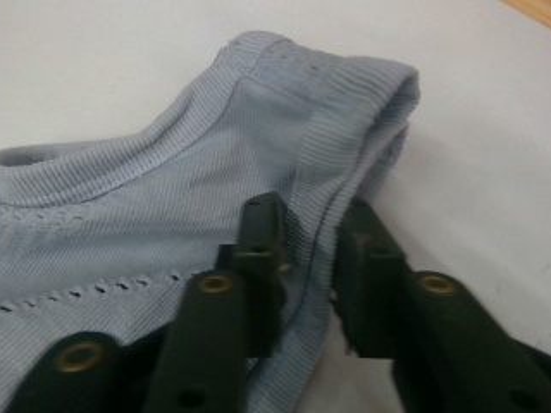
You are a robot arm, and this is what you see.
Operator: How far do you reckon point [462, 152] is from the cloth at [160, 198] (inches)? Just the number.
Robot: 3.9
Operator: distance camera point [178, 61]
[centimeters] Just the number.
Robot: 14.4
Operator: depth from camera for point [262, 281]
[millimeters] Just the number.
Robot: 74
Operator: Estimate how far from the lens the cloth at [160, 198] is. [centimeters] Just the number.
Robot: 10.5
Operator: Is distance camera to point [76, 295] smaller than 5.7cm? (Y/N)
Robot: N
